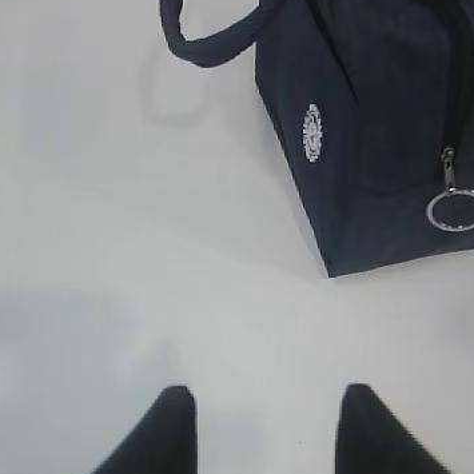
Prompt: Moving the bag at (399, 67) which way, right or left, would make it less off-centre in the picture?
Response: Left.

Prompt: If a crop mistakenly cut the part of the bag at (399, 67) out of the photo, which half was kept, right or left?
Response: Left.

